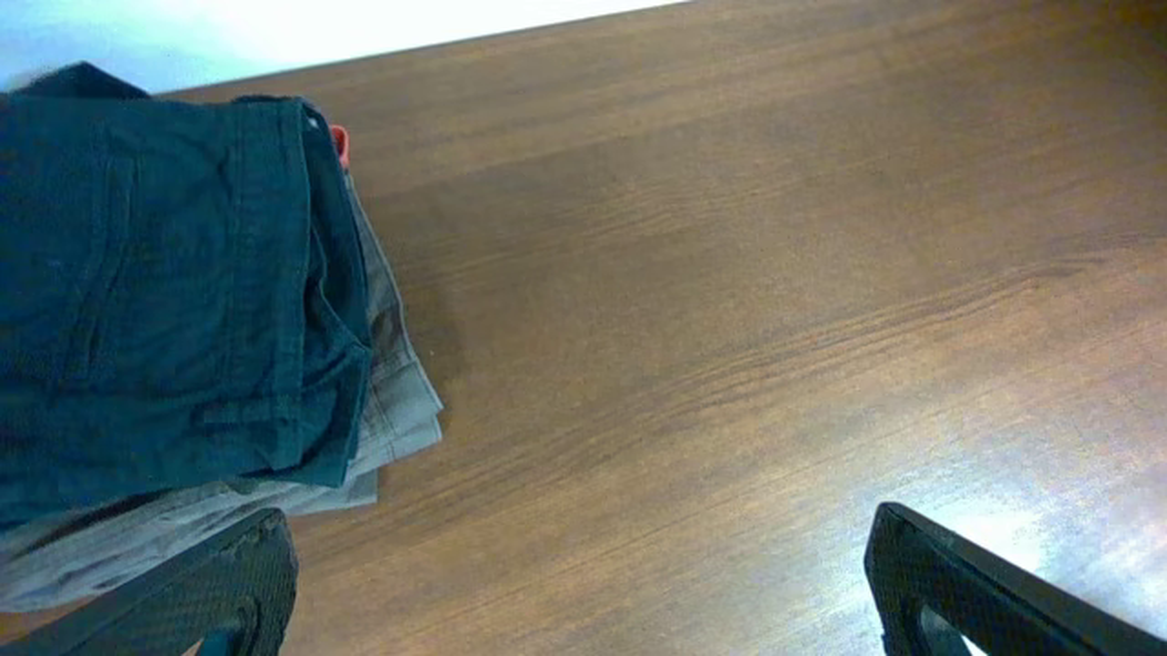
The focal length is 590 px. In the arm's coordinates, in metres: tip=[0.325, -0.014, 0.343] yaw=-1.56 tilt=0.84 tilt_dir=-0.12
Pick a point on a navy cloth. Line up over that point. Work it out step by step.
Navy cloth: pixel (185, 327)
Where the gripper would land: (511, 553)
Offset right in the picture ≈ -0.182 m
Offset up in the picture ≈ 0.108 m
Picture right, in the arm's axes = (cos(yaw), sin(yaw)) = (cos(-1.56), sin(-1.56)) = (0.011, -1.000)
Picture up, in the arm's axes = (-sin(yaw), cos(yaw)) = (1.000, 0.011)
Move = offset right × picture right + offset up × picture up = -0.182 × (0.011, -1.000) + 0.108 × (1.000, 0.011) = (0.106, 0.183) m
Goal = tip + move = (0.325, -0.014) + (0.106, 0.183) = (0.431, 0.169) m
Distance to move = √(0.106² + 0.183²) = 0.211 m
Already lined up (within 0.02 m)? 0.211 ≥ 0.02, so no
